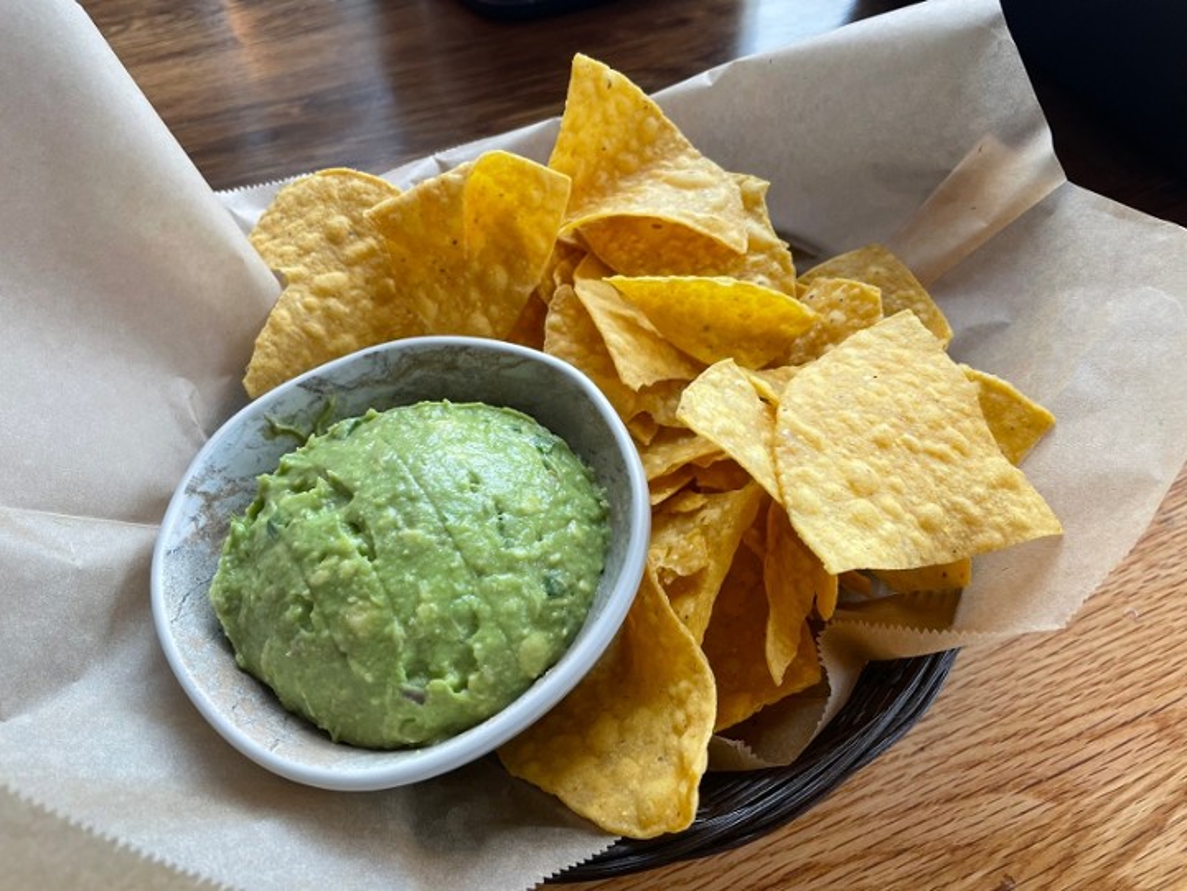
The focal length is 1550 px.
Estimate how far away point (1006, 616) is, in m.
0.35
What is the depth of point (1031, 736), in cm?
37.3
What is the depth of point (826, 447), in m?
0.36
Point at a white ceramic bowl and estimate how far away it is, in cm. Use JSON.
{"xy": [261, 456], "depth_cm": 38.3}
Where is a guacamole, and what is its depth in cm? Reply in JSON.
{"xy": [414, 571], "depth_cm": 33.2}
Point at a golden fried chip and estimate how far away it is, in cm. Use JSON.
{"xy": [897, 457], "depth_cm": 36.0}
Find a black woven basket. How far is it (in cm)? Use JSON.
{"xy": [793, 782], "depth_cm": 34.3}
